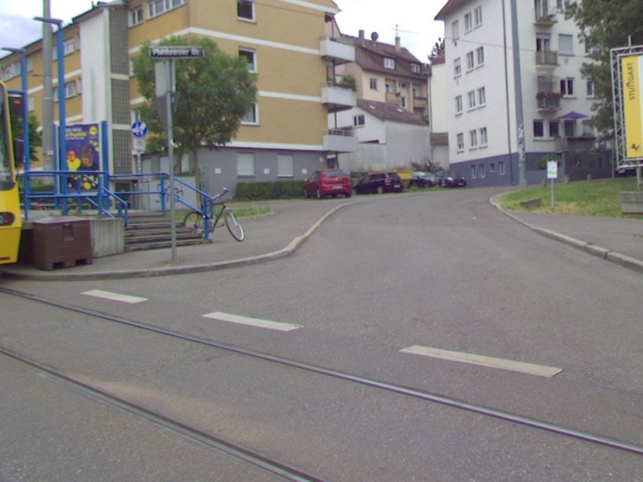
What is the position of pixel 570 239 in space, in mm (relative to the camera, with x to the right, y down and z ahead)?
(5203, -13, 13634)

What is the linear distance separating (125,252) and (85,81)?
94.0 ft

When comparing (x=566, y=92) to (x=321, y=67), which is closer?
(x=321, y=67)

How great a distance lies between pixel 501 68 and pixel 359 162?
13.7m

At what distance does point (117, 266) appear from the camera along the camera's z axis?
486 inches

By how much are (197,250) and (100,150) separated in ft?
19.3

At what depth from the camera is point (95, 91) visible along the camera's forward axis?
1536 inches

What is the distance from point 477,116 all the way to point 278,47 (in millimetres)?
17268

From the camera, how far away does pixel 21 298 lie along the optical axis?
1051cm

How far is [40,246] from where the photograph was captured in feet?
40.2

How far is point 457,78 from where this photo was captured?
51.0 meters

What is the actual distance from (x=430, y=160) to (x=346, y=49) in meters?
18.1

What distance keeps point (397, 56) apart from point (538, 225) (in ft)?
207

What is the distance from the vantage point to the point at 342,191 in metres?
34.0

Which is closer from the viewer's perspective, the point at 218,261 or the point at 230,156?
the point at 218,261

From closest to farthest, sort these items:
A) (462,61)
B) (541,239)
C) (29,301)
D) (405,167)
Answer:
(29,301), (541,239), (462,61), (405,167)

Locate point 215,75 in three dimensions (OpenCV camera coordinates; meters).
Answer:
(-3.50, -5.44, 23.17)

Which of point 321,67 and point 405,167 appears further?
point 405,167

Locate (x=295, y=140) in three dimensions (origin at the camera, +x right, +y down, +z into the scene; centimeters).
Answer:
(-139, -563, 3904)

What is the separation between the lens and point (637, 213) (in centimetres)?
1916

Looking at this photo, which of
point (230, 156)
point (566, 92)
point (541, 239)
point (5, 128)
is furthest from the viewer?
point (566, 92)

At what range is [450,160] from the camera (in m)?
53.4

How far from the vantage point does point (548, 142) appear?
44179 millimetres
